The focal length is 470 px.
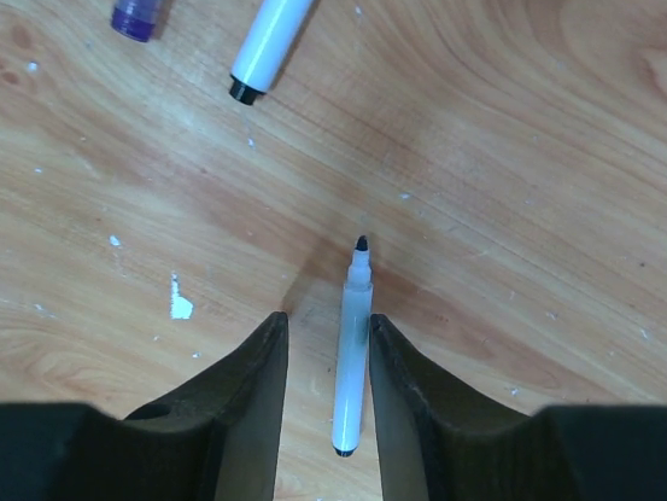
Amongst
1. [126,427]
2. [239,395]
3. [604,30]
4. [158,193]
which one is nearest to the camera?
[126,427]

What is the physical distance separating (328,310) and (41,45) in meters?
0.108

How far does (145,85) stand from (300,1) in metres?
0.047

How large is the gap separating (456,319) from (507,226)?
35 millimetres

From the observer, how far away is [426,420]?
0.068 metres

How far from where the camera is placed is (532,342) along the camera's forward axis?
0.156 meters

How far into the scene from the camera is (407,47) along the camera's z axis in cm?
11.8

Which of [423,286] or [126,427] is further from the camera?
[423,286]

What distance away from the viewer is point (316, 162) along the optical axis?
0.131 meters

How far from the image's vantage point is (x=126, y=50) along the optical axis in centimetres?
12.0

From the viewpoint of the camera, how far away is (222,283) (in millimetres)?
149

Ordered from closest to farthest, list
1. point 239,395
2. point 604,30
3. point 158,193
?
point 239,395, point 604,30, point 158,193

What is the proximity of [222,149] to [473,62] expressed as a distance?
0.070 metres

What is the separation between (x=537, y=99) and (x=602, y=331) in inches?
3.19

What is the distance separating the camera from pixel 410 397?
0.081 metres

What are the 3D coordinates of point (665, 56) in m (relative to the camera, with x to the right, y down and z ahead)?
(0.083, -0.048, 0.117)

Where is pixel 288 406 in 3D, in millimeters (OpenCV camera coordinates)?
(-16, 57, 171)

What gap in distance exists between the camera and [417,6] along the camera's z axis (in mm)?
114

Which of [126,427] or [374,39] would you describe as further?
[374,39]

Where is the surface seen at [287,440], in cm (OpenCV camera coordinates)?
(-1.8, 7.3, 17.9)

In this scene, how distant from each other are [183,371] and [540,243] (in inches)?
4.98

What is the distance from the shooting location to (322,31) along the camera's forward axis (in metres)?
0.117
